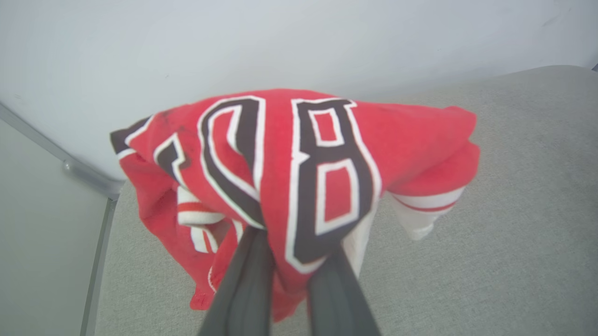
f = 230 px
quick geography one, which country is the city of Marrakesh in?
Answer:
Marrakesh is in Morocco.
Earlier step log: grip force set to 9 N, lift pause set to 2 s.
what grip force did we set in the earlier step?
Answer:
The grip force was set to 9 N.
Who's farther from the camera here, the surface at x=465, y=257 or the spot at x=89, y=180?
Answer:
The spot at x=89, y=180
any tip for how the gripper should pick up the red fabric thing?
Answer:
Pinch a raised fold and lift slowly so the fabric doesn't slip or snag.
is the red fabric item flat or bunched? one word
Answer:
Bunched
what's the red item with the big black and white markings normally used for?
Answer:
It looks like a sports-style jersey, so it's normally worn as clothing.
